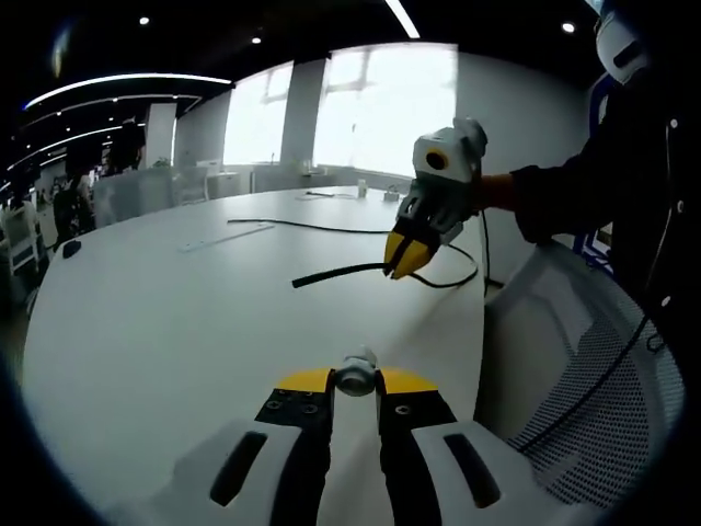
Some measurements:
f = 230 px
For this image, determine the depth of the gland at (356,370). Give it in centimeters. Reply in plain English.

Approximately 11 cm.

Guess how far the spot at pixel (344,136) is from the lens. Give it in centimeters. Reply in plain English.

Approximately 257 cm.

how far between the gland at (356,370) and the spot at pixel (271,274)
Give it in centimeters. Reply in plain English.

It comes to 32 cm.

